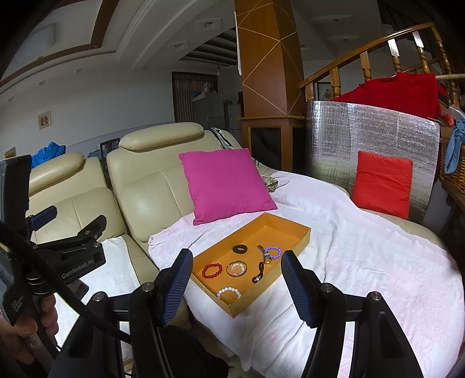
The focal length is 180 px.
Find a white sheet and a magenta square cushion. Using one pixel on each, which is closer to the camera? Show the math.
White sheet: pixel (356, 249), depth ≈ 50.2 cm
Magenta square cushion: pixel (226, 185), depth ≈ 80.9 cm
Compare the depths: 50.2 < 80.9
Answer: white sheet
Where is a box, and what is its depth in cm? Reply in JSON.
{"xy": [268, 230], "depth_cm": 67.4}
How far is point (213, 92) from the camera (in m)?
4.108
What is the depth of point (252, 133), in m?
1.298
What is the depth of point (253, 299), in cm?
40.5
